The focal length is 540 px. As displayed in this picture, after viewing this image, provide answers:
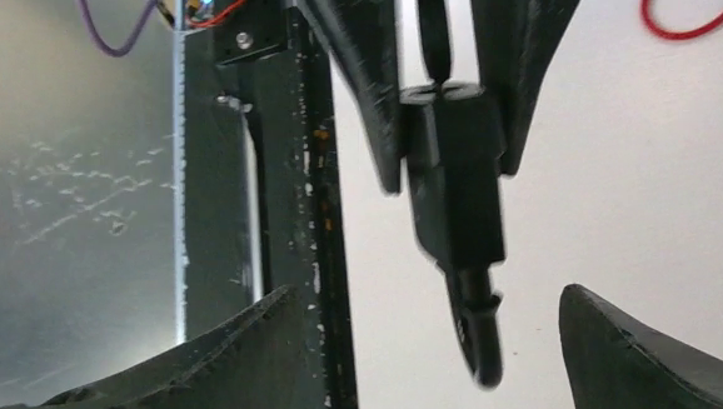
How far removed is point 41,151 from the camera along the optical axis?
1.878ft

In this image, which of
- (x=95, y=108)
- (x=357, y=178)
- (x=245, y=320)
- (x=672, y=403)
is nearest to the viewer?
(x=672, y=403)

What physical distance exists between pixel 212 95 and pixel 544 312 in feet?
1.131

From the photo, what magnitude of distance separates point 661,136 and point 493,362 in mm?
267

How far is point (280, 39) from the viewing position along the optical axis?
488 mm

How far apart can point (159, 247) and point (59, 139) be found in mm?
178

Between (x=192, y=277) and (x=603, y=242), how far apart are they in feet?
1.063

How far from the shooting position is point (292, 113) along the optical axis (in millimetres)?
472

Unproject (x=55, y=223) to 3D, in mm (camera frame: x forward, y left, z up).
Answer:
(538, 282, -18)

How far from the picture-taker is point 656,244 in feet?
1.089

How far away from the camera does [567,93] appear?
385 mm

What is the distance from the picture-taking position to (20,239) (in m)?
0.549

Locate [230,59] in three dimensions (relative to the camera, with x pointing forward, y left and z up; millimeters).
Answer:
(506, 115, 129)

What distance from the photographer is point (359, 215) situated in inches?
16.67

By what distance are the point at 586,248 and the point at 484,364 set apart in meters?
0.218

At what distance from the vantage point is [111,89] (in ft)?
1.835

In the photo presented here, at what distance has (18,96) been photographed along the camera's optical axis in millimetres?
610

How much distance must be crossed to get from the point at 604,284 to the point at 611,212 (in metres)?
0.050

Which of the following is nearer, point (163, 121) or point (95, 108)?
point (163, 121)

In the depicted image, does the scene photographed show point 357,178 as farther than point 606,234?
Yes

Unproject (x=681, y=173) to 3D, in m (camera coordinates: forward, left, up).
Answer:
(0.338, -0.214, 0.022)

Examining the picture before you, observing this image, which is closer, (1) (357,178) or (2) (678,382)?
(2) (678,382)

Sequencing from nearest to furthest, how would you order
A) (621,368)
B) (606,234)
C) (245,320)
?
(621,368), (245,320), (606,234)
